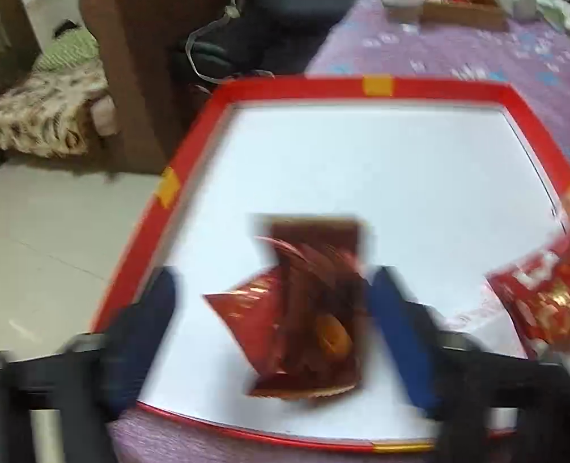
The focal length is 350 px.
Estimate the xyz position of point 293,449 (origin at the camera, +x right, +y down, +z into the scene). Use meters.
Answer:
(0.004, 0.091, 0.125)

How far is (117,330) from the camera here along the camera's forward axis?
0.081m

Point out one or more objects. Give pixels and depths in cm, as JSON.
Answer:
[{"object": "red packet", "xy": [245, 313], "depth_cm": 12.3}, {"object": "brown biscuit packet", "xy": [319, 308], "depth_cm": 11.6}, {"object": "red-rimmed white tray", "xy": [375, 87], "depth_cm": 26.8}, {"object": "brown armchair", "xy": [154, 35], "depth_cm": 107.4}]

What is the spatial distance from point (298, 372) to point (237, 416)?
0.042 metres

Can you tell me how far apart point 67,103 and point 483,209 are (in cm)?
173.3

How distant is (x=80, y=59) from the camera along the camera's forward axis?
1.765m

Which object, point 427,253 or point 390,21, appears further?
point 390,21

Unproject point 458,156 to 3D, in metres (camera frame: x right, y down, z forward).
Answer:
(0.126, -0.050, 0.227)

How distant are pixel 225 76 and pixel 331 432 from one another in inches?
49.10

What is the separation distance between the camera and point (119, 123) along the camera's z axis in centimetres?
128.6

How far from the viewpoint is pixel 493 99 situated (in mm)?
254

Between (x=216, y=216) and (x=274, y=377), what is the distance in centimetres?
11.5

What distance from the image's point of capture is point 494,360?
70 millimetres

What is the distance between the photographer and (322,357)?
0.392 ft

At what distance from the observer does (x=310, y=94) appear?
282 millimetres

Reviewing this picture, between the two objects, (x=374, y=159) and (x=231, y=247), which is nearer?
(x=231, y=247)

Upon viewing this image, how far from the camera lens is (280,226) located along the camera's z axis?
125mm

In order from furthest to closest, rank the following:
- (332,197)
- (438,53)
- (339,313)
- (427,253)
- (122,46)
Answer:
(122,46) → (438,53) → (332,197) → (427,253) → (339,313)
